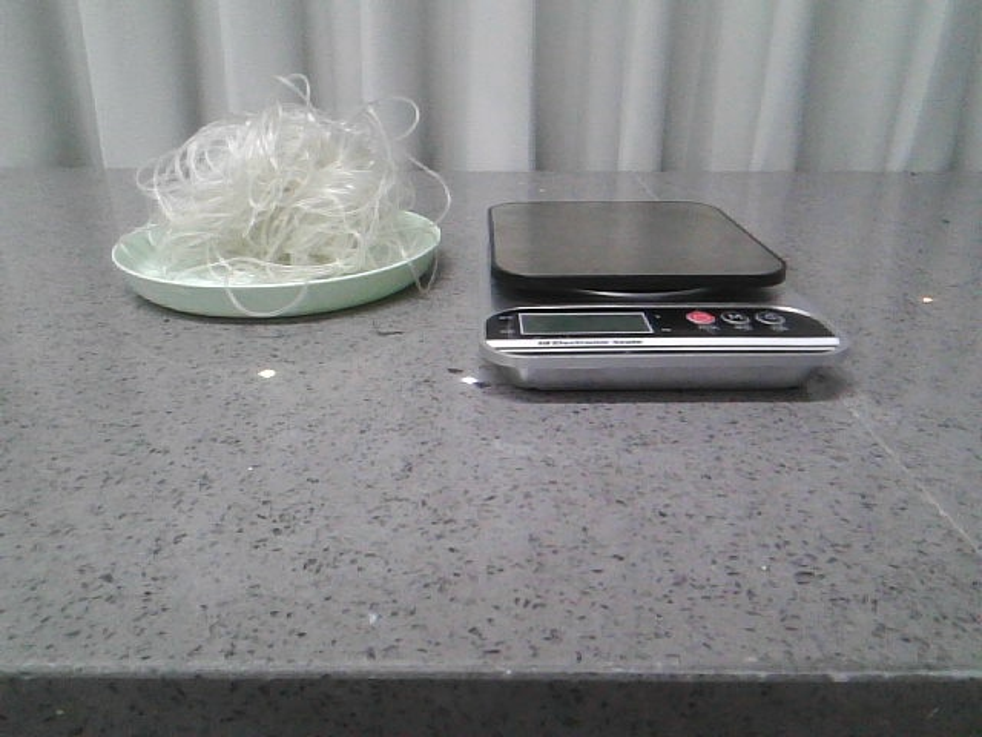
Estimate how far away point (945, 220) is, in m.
0.85
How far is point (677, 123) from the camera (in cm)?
79.8
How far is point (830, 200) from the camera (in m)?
0.84
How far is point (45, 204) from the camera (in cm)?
80.0
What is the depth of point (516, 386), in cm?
30.3
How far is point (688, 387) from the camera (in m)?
0.30
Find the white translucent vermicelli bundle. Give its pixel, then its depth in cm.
(249, 201), 41.1 cm
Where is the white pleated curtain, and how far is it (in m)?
(88, 86), 0.822 m
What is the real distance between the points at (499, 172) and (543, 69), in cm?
13.0
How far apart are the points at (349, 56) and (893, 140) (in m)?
0.56
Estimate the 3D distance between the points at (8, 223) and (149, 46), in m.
0.25
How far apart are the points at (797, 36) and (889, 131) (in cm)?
14.4
